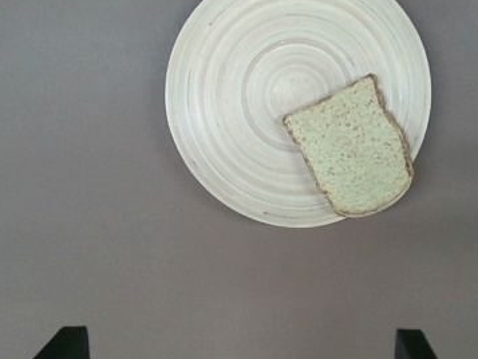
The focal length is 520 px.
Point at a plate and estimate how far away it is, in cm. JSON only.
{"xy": [289, 30], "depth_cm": 59.9}
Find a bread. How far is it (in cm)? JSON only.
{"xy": [352, 145], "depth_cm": 58.3}
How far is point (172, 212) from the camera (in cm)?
65.4
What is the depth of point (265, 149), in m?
0.624
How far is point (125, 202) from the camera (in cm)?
65.4
